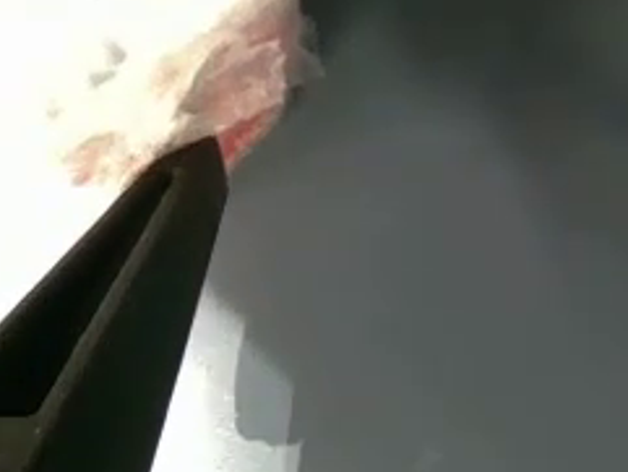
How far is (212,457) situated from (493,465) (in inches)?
2.27

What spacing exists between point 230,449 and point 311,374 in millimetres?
21

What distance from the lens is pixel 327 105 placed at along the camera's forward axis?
7.51 inches

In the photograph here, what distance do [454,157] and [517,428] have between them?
61 millimetres

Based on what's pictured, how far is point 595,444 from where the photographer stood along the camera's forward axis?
18.2 cm

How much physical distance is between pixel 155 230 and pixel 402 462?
0.311ft

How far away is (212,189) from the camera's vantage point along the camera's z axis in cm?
12.6

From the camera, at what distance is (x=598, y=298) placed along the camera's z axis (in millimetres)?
188

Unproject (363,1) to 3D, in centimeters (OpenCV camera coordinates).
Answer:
(1.1, -5.3, 19.3)

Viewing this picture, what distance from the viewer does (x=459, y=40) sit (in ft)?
0.635

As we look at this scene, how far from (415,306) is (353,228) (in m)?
0.022

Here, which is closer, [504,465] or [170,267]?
[170,267]

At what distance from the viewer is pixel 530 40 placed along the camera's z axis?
0.640ft

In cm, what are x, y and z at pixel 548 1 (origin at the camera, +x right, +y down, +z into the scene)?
(5.6, -5.6, 19.6)

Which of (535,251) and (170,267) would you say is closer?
(170,267)

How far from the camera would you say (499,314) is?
18.6 cm

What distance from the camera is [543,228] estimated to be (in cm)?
18.9

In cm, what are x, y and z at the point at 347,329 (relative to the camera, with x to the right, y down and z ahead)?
(0.8, 2.0, 18.3)

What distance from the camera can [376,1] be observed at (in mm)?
193
